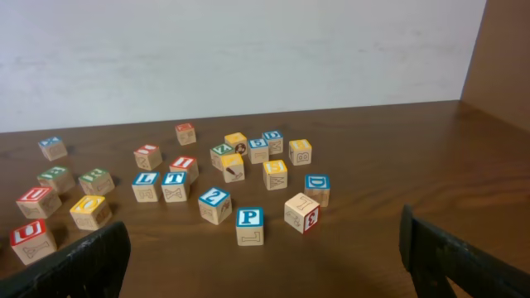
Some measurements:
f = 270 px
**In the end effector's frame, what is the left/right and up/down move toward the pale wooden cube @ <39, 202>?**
left: 285 mm; down: 132 mm

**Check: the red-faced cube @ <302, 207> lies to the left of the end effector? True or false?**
false

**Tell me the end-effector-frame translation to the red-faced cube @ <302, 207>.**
right: 45 mm; down: 120 mm; forward: 182 mm

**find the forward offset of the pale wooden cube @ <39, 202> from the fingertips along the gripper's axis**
204 mm

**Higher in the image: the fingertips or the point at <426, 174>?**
the point at <426, 174>

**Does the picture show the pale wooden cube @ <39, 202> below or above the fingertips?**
above

